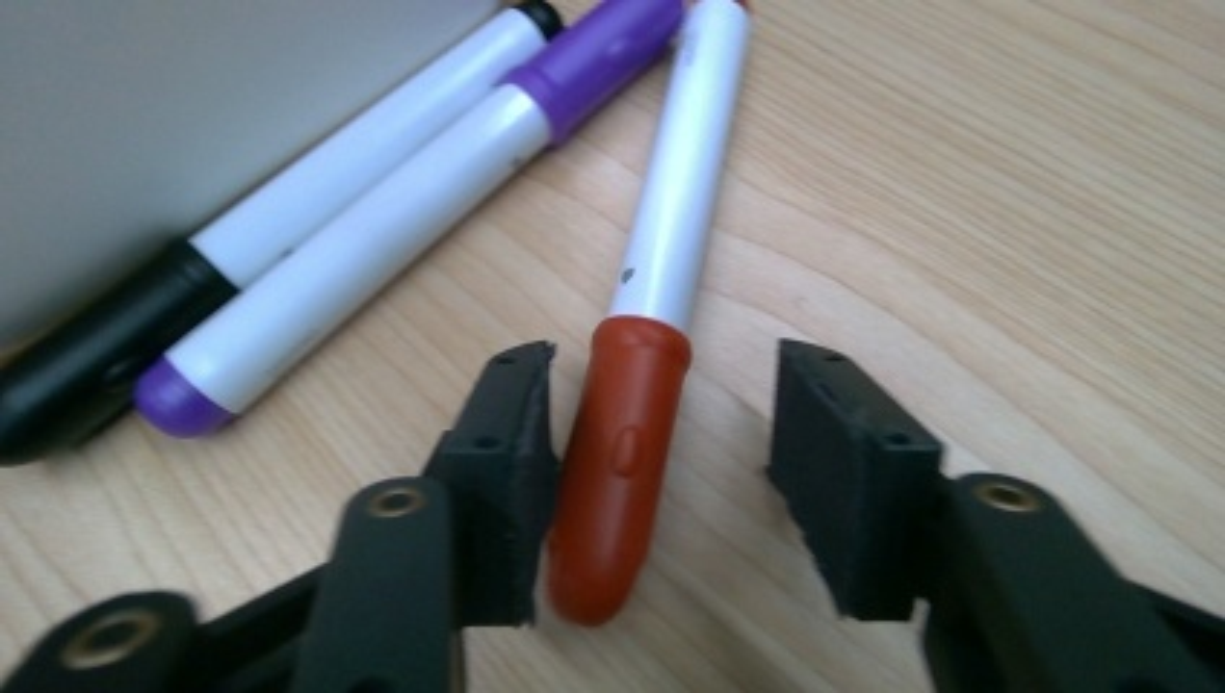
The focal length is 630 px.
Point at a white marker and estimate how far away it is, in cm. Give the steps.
Position in the image: (639, 342)
Edge pixels: (614, 302), (690, 319)
Size in pixels = √((690 − 614)² + (319 − 302)²) = 78 px
Actual size ≈ 1.4 cm
Distance from the camera = focal length × actual size ÷ size in pixels = 630 × 1.4 ÷ 78 = 11.3 cm
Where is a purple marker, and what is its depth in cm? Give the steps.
Position in the image: (226, 362)
Edge pixels: (388, 179), (437, 239)
Size in pixels = √((437 − 388)² + (239 − 179)²) = 77 px
Actual size ≈ 1.4 cm
Distance from the camera = focal length × actual size ÷ size in pixels = 630 × 1.4 ÷ 77 = 11.5 cm
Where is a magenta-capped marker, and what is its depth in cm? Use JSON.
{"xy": [613, 41], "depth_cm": 13.1}
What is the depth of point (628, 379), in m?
0.100
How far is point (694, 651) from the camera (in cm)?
9.9
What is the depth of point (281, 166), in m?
0.122
